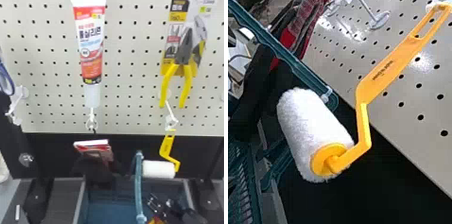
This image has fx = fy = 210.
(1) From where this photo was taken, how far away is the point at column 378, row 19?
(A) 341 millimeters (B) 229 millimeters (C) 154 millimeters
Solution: (A)
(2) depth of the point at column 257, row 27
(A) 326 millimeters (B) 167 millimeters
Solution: (B)
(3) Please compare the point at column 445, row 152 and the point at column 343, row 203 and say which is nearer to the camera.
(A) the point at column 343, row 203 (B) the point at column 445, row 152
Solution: (B)
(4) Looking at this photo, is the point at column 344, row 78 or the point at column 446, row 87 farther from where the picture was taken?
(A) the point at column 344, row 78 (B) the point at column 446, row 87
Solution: (A)
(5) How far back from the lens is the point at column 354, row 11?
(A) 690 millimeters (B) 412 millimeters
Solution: (B)
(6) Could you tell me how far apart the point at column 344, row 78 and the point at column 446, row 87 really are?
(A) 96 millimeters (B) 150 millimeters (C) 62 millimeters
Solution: (B)
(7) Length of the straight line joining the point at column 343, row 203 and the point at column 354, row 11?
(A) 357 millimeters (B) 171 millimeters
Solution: (A)
